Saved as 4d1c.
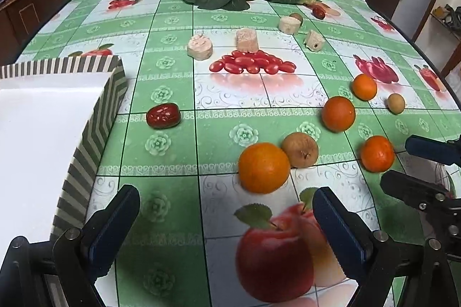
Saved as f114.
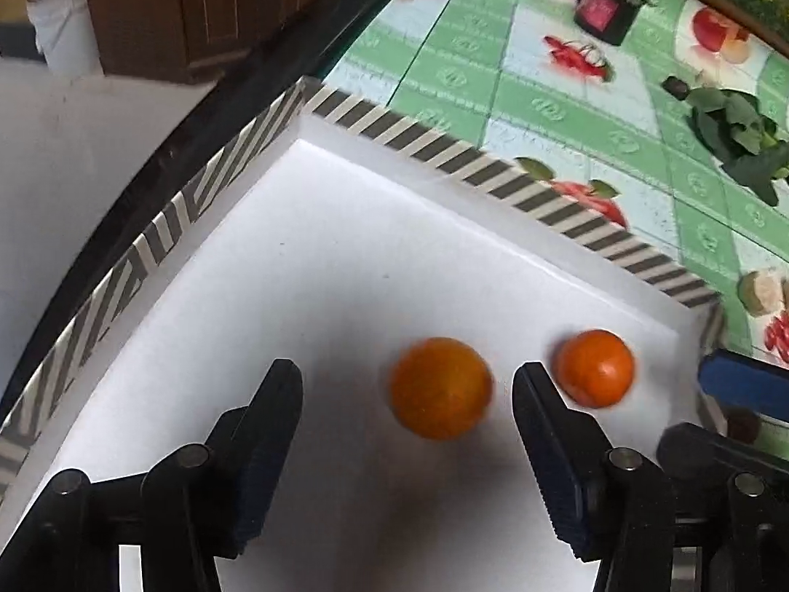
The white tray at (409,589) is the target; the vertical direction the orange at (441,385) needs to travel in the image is down.
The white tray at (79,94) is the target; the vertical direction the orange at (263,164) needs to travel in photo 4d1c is up.
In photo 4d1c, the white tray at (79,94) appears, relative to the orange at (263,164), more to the left.
